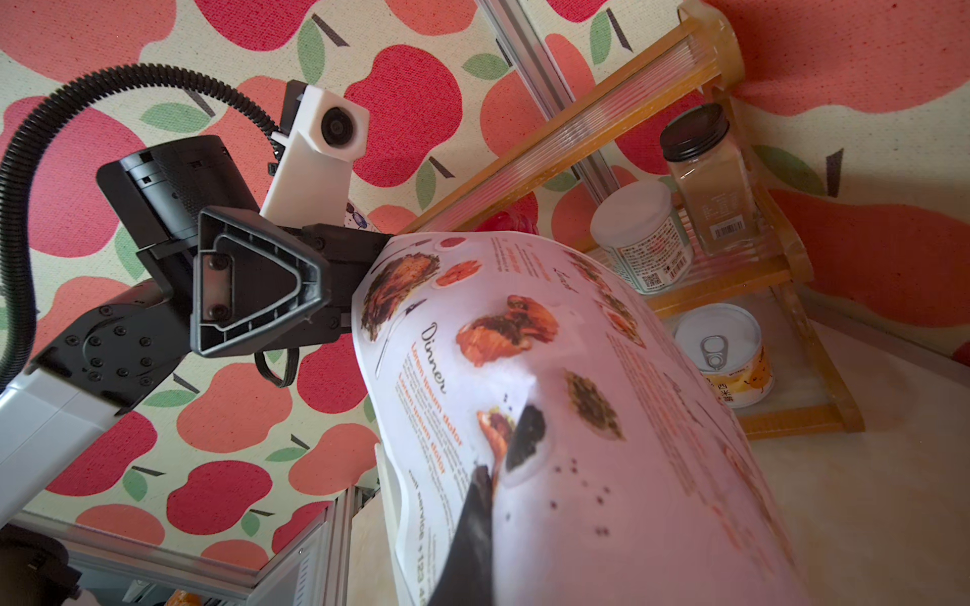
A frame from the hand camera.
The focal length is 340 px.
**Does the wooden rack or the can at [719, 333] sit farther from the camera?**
can

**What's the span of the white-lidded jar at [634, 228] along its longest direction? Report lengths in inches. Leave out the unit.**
3.6

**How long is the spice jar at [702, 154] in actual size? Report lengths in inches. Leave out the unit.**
4.2

